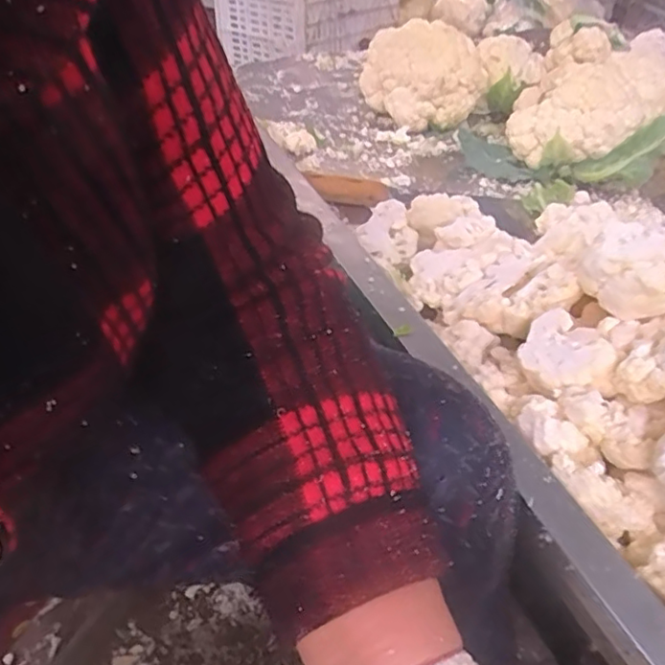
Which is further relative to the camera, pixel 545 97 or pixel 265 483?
pixel 545 97

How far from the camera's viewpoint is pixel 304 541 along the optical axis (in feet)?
0.848

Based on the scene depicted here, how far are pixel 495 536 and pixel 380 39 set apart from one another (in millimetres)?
756

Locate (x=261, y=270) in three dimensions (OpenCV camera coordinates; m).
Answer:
(-0.036, -0.031, 0.297)

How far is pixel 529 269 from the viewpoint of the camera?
0.553m

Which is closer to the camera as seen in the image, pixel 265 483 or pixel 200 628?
pixel 265 483

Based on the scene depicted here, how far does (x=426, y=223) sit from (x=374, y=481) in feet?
1.252

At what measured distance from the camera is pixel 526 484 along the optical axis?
0.393m

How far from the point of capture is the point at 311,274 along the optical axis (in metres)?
0.317

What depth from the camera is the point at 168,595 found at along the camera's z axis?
0.753 meters

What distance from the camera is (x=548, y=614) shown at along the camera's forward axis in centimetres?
44.2

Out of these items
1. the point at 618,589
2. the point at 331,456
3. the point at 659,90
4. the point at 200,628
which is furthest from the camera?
the point at 659,90

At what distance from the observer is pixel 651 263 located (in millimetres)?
454

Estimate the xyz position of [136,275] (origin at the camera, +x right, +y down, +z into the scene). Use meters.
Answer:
(-0.081, -0.024, 0.247)

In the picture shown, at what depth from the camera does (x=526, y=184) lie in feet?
2.639

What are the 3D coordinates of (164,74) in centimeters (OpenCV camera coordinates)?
(-6.2, -9.5, 22.1)

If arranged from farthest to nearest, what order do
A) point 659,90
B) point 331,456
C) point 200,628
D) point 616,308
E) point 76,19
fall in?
1. point 659,90
2. point 200,628
3. point 616,308
4. point 331,456
5. point 76,19

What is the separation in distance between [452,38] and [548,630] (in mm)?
743

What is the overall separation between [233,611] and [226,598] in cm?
2.0

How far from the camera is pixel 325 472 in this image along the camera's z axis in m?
0.266

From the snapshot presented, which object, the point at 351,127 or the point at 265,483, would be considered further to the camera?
the point at 351,127

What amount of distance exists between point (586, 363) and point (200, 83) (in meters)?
0.345

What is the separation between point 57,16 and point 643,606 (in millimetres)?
393
